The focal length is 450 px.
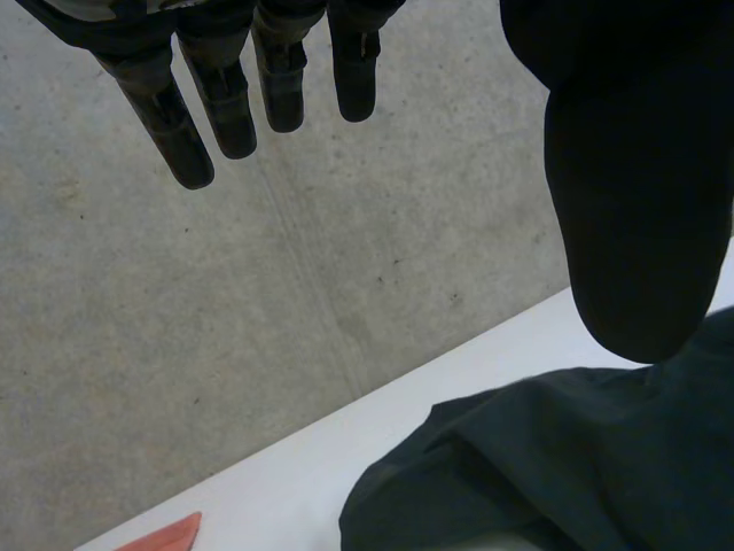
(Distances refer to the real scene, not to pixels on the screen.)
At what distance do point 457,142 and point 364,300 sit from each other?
0.315 metres

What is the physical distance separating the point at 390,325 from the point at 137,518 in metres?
0.421

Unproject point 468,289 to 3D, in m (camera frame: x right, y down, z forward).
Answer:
(0.168, 0.018, 0.755)

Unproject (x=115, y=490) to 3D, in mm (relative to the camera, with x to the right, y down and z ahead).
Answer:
(-317, 265, 559)

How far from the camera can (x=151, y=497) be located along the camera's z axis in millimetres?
572

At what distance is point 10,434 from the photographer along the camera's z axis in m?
0.524

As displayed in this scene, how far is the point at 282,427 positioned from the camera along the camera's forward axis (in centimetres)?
63.6

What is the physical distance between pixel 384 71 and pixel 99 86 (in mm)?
409

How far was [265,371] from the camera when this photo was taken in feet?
2.072

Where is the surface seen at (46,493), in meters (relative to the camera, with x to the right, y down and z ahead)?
(-0.385, 0.256, 0.534)

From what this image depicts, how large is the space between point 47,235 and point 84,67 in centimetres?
22.1

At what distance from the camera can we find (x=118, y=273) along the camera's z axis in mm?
572

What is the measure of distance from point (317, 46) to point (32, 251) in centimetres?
48.1

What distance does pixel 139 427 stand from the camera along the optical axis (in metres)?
0.572

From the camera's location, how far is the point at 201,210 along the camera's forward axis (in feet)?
2.006

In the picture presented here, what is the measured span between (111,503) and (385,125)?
64.9 centimetres

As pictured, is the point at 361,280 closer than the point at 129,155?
No

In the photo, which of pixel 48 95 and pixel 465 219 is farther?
pixel 465 219

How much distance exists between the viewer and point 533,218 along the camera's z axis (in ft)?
2.663

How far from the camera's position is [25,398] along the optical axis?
53.1 cm
